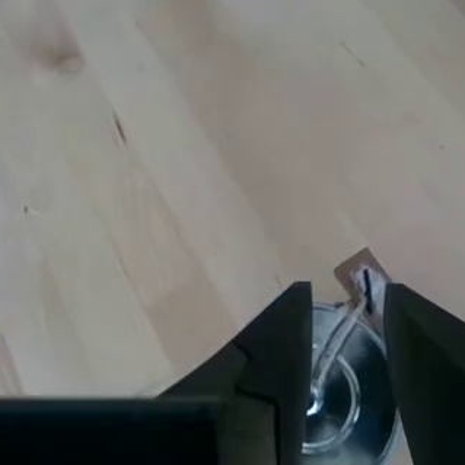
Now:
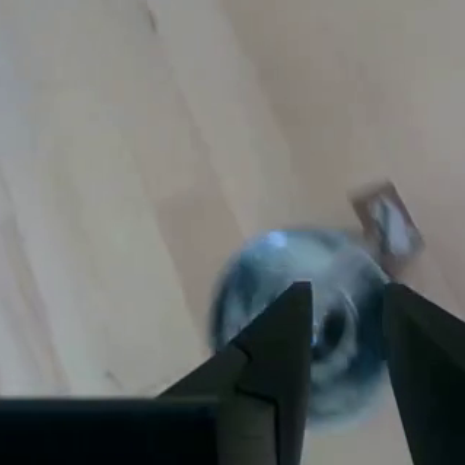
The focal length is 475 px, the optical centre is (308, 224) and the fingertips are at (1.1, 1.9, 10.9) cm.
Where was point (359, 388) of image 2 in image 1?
[374, 458]
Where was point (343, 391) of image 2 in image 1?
[357, 456]
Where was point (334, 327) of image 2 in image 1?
[335, 396]
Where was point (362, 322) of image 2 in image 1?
[362, 386]
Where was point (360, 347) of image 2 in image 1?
[363, 409]
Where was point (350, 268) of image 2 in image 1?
[344, 334]
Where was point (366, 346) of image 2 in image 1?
[369, 407]
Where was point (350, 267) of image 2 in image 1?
[345, 332]
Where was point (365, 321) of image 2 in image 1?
[365, 383]
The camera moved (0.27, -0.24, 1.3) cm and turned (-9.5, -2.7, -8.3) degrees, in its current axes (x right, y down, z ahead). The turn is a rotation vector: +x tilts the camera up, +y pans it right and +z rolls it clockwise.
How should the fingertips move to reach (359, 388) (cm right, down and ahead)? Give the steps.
In image 1: (374, 458)
Lens distortion: small, but the parallax is too slight for a reliable depth
Estimated depth ~ 17.6 cm
Right of the camera = (x - centre x) * depth / focal length = (359 - 308) * 17.6 / 475 = 1.9 cm
Down from the camera = (y - centre y) * depth / focal length = (388 - 224) * 17.6 / 475 = 6.1 cm
Offset = (right, down, depth) - fingertips = (1.9, 6.1, 17.6) - (1.1, 1.9, 10.9) = (0.8, 4.2, 6.7) cm
Would the fingertips close on that exact spot? no
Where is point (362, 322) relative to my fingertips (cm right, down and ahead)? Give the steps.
In image 1: (362, 386)
Lens distortion: small, but the parallax is too slight for a reliable depth
Estimated depth ~ 17.7 cm
Right of the camera = (x - centre x) * depth / focal length = (362 - 308) * 17.7 / 475 = 2.0 cm
Down from the camera = (y - centre y) * depth / focal length = (322 - 224) * 17.7 / 475 = 3.7 cm
Offset = (right, down, depth) - fingertips = (2.0, 3.7, 17.7) - (1.1, 1.9, 10.9) = (0.9, 1.8, 6.8) cm
Would the fingertips close on that exact spot? no
